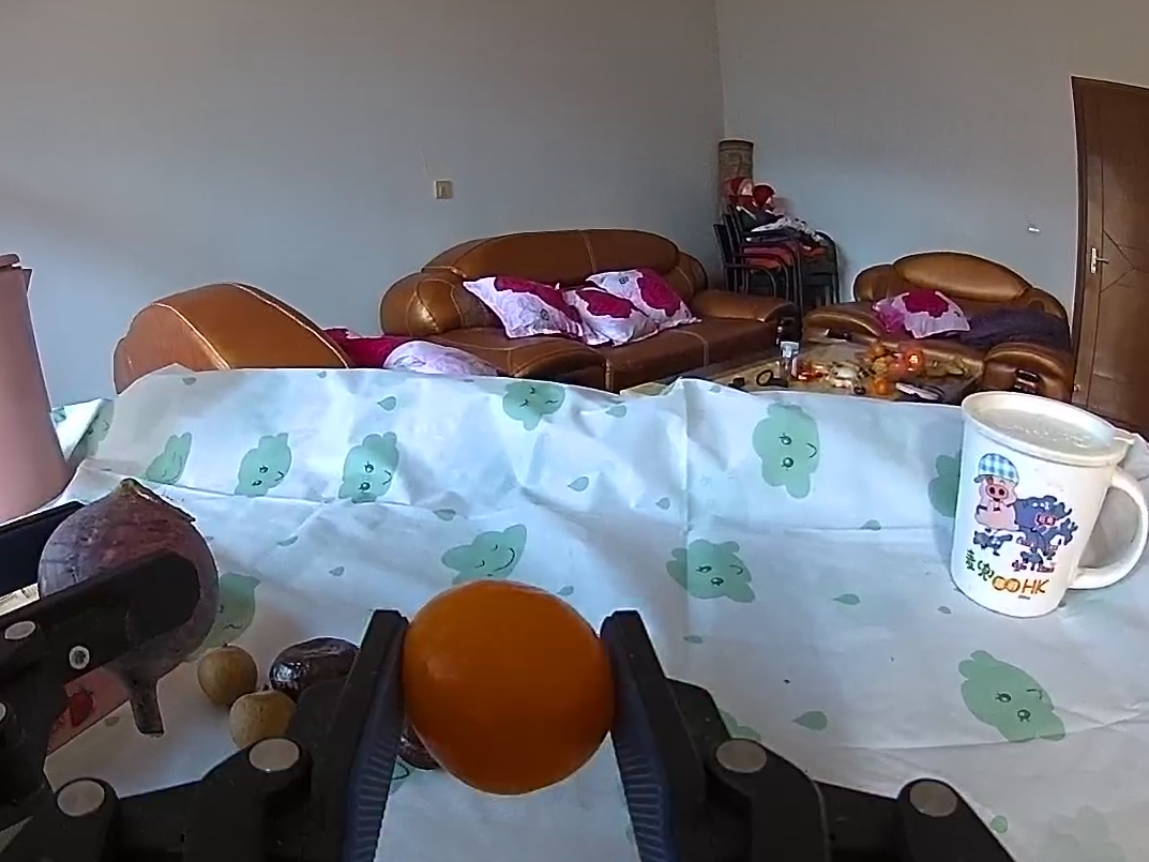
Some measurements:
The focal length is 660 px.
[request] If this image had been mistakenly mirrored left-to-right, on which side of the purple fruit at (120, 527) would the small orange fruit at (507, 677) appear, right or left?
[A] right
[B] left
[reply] B
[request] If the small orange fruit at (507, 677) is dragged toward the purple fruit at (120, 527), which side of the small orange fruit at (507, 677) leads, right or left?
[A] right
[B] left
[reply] B
